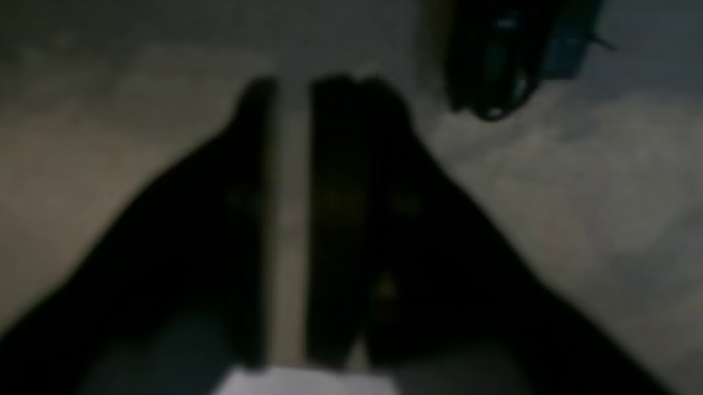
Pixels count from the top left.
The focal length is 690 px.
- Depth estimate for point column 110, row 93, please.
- I'd estimate 71.1 centimeters.
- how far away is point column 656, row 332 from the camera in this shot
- 99.5 centimeters from the camera.
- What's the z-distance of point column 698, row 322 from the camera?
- It's about 97.8 centimeters away.
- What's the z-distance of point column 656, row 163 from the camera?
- Approximately 77.1 centimeters.
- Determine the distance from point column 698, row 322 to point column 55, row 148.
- ~87.1 centimeters
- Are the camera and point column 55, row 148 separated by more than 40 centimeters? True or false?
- true
